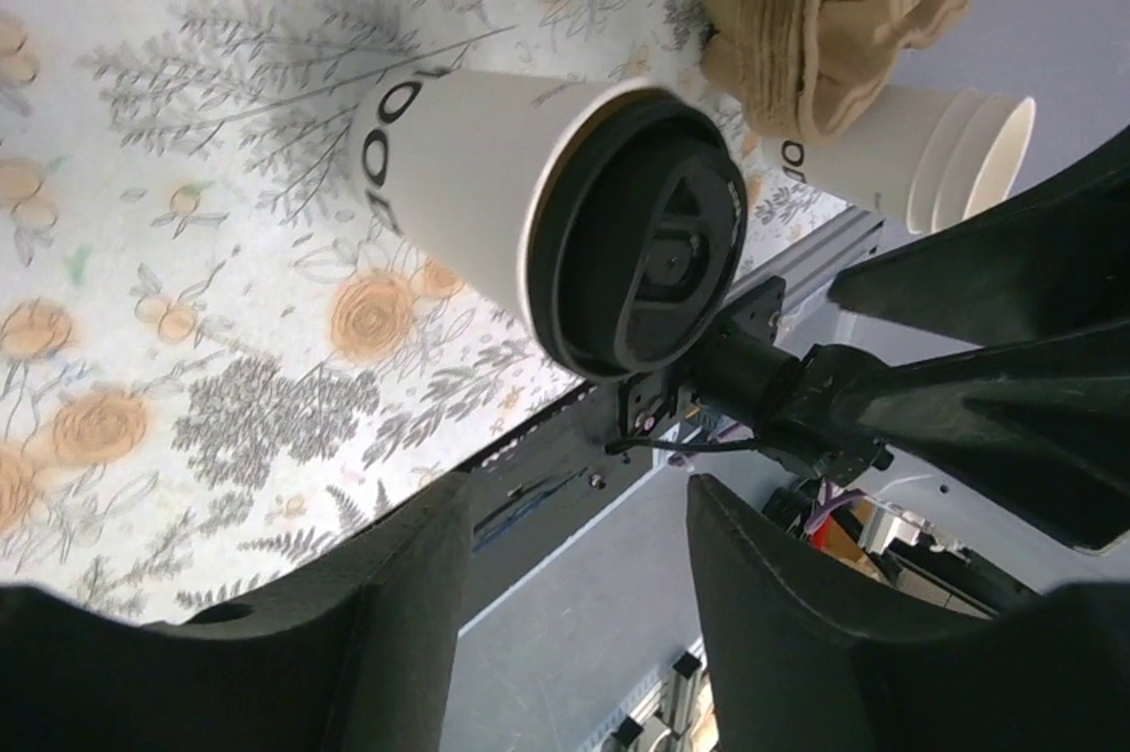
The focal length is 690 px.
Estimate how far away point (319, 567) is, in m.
0.090
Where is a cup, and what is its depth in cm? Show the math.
Location: (557, 183)
Edge pixels: (475, 288), (640, 80)
Apparent size = sqrt((640 - 475)^2 + (288 - 80)^2) = 265 px
Real size ≈ 7.6 cm
Distance from the camera = focal length * real size / apparent size = 690 * 7.6 / 265 = 19.8 cm
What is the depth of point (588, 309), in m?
0.193
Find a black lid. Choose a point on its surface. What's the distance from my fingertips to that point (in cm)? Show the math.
Where the fingertips would meet: at (582, 478), depth ≈ 14.9 cm
Black lid: at (637, 239), depth ≈ 18.3 cm
Ahead = object depth - fingertip depth = 18.3 - 14.9 = 3.4 cm
Right of the fingertips ≈ 1.4 cm
Down from the fingertips ≈ -5.9 cm
Distance = sqrt(ahead^2 + right^2 + down^2) = sqrt(3.4^2 + 1.4^2 + (-5.9)^2) = 7.0 cm
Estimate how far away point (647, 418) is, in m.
0.497
